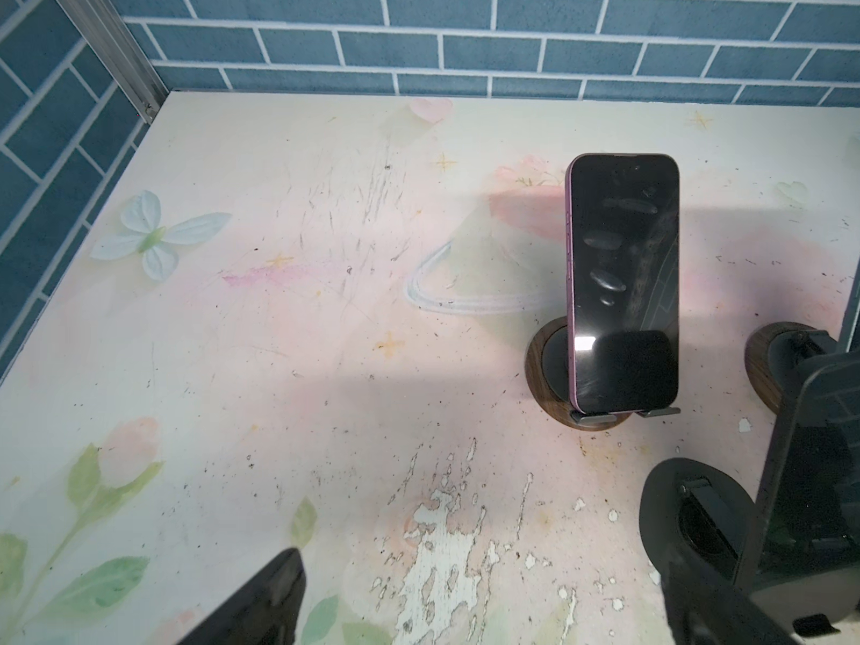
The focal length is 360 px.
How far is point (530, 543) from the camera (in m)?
0.24
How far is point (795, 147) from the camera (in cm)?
43.9
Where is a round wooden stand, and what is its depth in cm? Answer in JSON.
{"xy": [556, 408], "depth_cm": 27.6}
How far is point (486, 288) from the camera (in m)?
0.33
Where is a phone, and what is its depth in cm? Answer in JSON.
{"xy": [621, 189], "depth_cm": 21.8}
